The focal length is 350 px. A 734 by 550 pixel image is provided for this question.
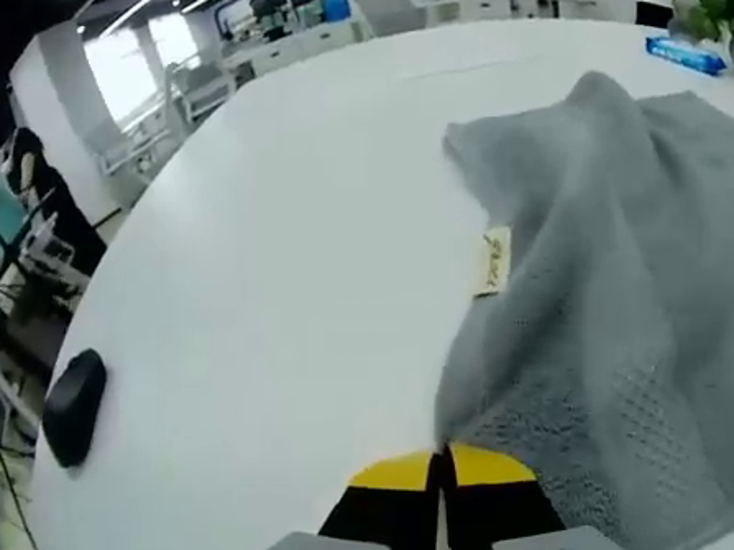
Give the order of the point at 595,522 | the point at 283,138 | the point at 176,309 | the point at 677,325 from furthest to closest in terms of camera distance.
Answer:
the point at 283,138 > the point at 176,309 > the point at 677,325 > the point at 595,522

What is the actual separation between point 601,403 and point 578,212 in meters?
0.095

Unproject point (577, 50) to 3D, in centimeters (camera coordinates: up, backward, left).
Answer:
(40.9, -43.3, -33.8)

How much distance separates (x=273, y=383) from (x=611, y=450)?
0.149 m

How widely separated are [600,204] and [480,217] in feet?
0.228

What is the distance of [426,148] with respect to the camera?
26.7 centimetres

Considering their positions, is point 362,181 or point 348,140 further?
point 348,140

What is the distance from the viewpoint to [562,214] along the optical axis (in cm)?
14.7

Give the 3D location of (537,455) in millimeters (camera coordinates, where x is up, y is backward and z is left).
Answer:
(-62, -97, -57)

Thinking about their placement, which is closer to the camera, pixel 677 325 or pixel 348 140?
pixel 677 325

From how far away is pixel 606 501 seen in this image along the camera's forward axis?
0.075m

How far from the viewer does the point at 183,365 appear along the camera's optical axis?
192mm

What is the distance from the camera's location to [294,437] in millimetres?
138

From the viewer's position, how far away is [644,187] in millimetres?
153

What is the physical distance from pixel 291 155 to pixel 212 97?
2.530 meters

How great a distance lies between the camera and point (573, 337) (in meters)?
0.119

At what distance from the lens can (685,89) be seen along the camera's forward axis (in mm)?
271

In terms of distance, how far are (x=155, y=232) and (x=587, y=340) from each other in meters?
0.419

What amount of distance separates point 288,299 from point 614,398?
169 millimetres

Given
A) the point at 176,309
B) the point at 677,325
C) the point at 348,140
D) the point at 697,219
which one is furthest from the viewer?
the point at 348,140

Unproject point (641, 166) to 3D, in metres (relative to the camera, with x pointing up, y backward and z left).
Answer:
(0.075, -0.163, -0.168)

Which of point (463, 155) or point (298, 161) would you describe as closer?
point (463, 155)

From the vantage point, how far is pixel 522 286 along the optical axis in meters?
0.136
